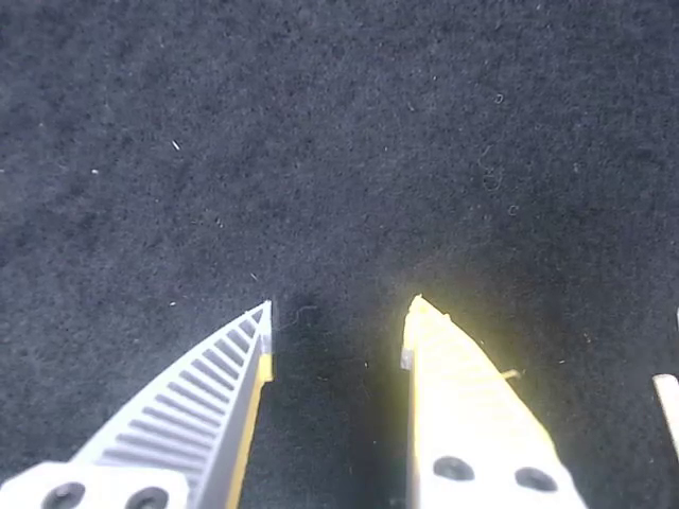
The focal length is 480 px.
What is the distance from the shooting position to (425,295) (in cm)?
13.8

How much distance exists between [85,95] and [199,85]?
0.098ft

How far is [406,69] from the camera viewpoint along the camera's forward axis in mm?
136

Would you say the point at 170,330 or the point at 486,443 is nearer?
the point at 486,443

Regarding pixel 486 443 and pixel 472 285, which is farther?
pixel 472 285

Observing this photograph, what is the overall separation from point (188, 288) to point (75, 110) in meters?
0.055

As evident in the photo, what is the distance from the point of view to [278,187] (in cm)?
13.3

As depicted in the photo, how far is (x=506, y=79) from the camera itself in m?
0.139

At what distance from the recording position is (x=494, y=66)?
0.138m

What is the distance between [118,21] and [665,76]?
0.515ft

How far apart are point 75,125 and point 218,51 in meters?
0.042

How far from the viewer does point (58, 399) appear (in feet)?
0.423

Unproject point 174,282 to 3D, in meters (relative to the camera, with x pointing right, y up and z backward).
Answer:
(-0.042, -0.009, -0.131)

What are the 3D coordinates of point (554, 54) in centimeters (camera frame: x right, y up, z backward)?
(6.5, 5.6, -14.0)

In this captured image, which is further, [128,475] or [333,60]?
[333,60]

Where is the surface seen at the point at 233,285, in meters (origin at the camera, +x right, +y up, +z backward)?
(-0.026, -0.010, -0.132)

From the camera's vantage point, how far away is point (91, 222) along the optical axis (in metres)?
0.129

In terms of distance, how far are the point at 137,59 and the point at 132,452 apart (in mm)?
100

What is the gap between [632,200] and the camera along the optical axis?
0.143 metres

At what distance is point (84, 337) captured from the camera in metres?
0.129

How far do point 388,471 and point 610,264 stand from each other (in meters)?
0.089
